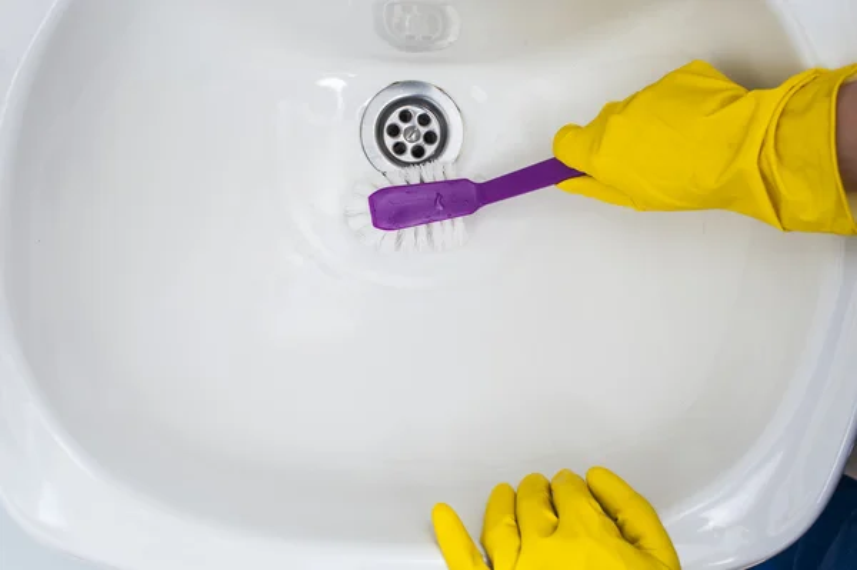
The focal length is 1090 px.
What would you say the width of the metal drain strainer is?
[a] 0.13 m [b] 0.07 m [c] 0.25 m [d] 0.46 m
b

Do you know how wide the white bristle patch is?
[a] 0.09 m [b] 0.03 m [c] 0.02 m [d] 0.06 m
d

Depth of the metal drain strainer from the viewer?
[a] 0.24 m [b] 0.74 m [c] 1.30 m [d] 0.42 m
b

